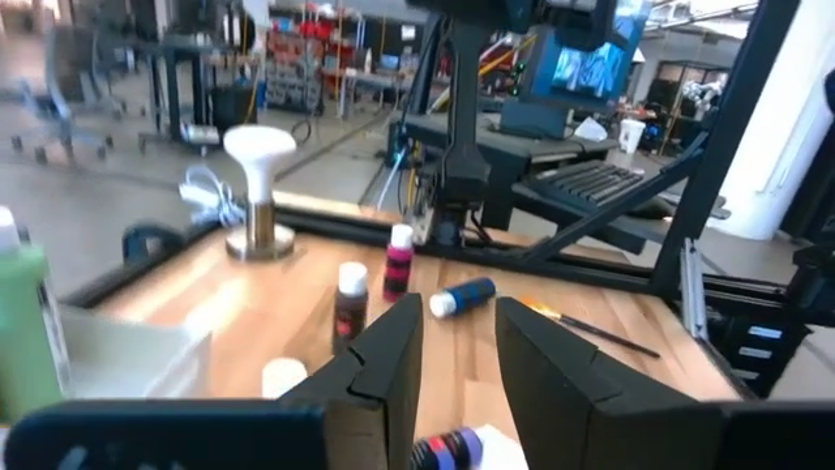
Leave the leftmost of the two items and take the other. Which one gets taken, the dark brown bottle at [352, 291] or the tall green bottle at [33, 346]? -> the dark brown bottle
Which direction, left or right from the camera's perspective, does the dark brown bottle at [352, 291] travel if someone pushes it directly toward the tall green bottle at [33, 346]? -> left
